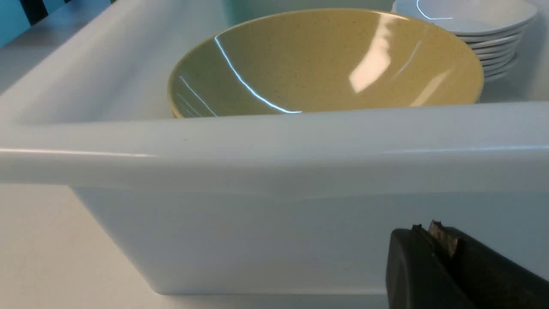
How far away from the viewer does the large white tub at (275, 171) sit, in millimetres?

approx. 131 mm

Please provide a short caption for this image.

Dishes in a white tub

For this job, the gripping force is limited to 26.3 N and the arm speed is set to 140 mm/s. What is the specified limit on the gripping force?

The gripping force is limited to 26.3 N.

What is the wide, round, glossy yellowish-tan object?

A large bowl

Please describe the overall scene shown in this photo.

A large white tub rests on a pale surface and holds a wide yellowish-tan bowl. A stack of white dishes stands behind the bowl on the right. Part of a dark gripper is visible at the lower right.

